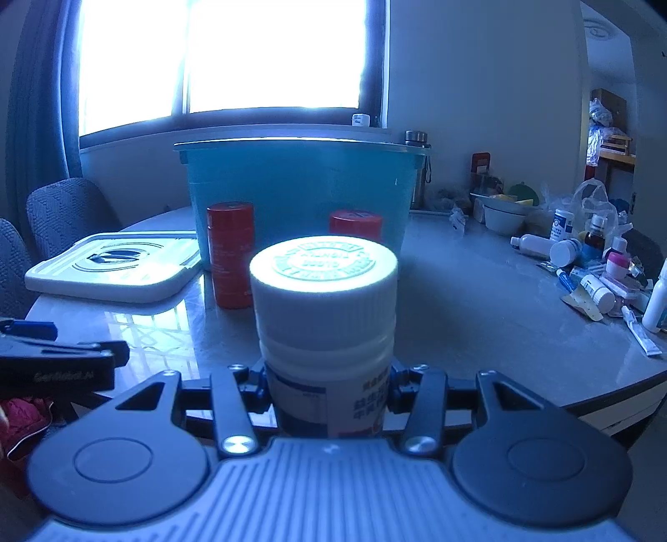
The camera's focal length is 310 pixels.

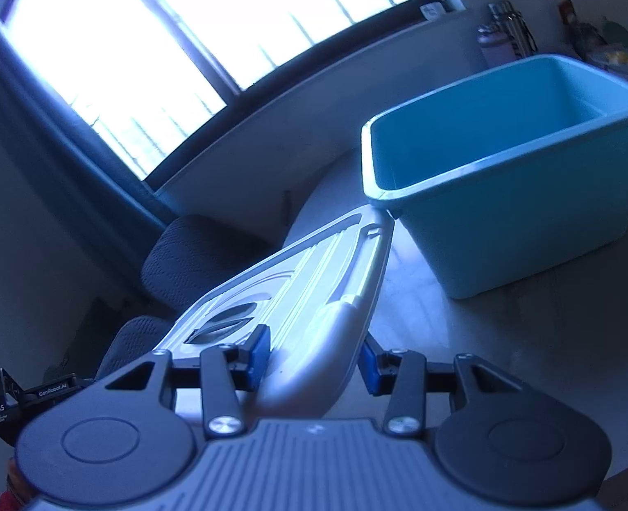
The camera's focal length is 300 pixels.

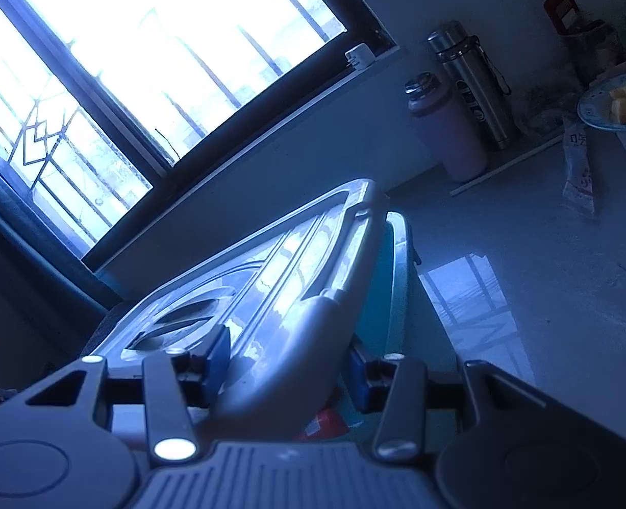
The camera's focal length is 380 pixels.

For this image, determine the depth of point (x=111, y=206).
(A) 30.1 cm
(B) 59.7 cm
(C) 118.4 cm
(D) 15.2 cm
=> (C)
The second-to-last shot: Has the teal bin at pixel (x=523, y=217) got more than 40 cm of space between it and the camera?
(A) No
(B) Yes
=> (A)
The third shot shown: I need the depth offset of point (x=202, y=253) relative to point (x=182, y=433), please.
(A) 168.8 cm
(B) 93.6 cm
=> (B)
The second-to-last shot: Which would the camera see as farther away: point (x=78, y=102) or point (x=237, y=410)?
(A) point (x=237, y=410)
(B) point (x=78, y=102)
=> (B)
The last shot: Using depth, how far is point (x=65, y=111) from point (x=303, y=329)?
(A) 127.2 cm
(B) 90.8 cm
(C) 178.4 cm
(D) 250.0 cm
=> (A)
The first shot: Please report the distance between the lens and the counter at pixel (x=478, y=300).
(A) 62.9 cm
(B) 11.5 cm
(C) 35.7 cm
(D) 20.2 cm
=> (C)
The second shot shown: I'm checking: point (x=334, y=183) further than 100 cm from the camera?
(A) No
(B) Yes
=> (A)
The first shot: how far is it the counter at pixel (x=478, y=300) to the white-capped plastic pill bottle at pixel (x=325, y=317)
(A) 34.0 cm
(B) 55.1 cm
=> (A)
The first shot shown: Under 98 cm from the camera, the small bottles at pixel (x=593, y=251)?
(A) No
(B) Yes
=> (B)
